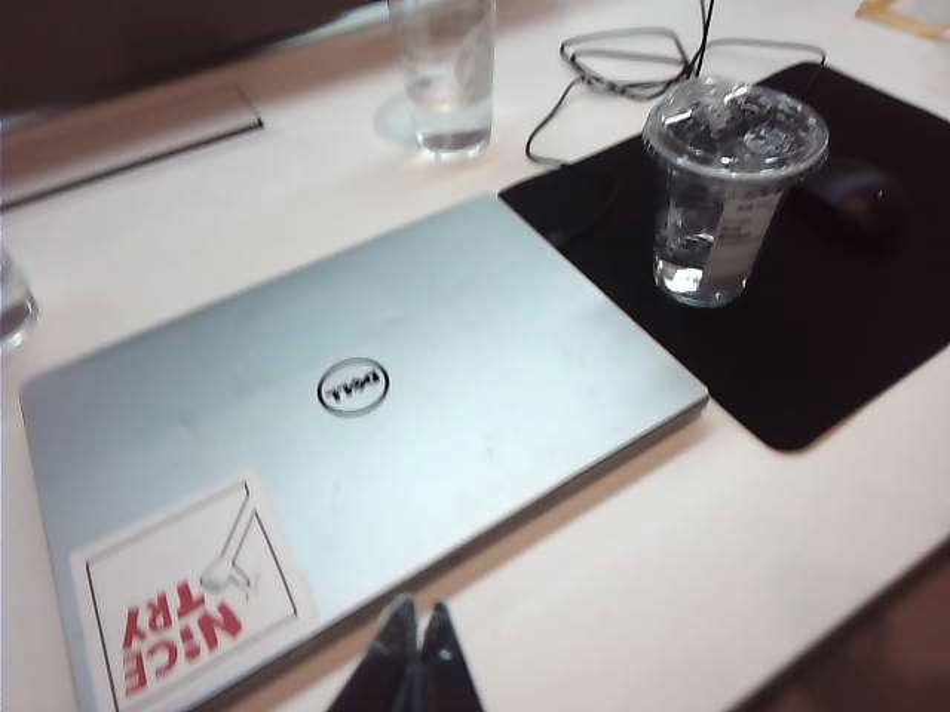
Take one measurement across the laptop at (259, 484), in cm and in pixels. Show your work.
Real size ≈ 32.3 cm
Opposite edges: (53, 569), (638, 329)
Apparent size = √((638 - 53)² + (569 - 329)²) = 632 px
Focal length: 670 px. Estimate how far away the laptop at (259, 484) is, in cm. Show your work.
Depth = focal length × real size / apparent size = 670 × 32.3 / 632 = 34.2 cm
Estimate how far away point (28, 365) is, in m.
0.43
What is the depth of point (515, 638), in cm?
30.1
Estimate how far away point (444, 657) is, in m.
0.08
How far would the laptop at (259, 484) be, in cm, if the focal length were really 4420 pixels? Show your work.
Depth = focal length × real size / apparent size = 4420 × 32.3 / 632 = 225.9 cm
